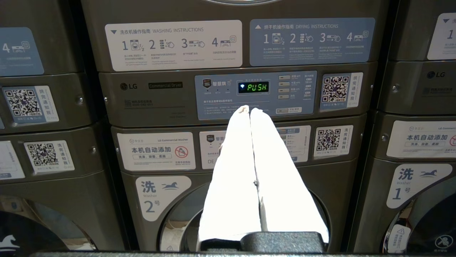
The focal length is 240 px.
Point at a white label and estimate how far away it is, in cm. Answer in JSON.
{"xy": [176, 45], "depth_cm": 49.0}
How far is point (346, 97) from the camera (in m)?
0.57
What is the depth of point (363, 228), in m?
0.75
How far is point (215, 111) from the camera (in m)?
0.55
